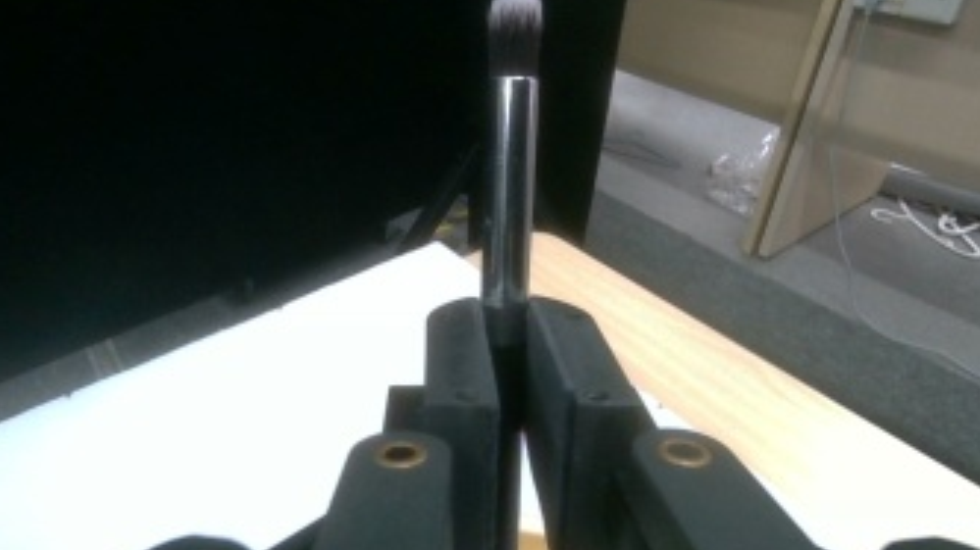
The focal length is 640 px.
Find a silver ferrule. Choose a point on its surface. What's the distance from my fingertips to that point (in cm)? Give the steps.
Where the fingertips would meet: at (493, 358), depth ≈ 11.2 cm
Silver ferrule: at (516, 89), depth ≈ 8.2 cm
Forward = object depth − fingertip depth = 8.2 − 11.2 = -3.0 cm
Right of the fingertips ≈ 0.1 cm
Down from the fingertips ≈ -3.7 cm
Total distance = √(forward² + right² + down²) = √((-3.0)² + 0.1² + (-3.7)²) = 4.8 cm
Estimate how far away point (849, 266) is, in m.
1.65
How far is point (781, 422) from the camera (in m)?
0.35
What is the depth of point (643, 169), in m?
2.08
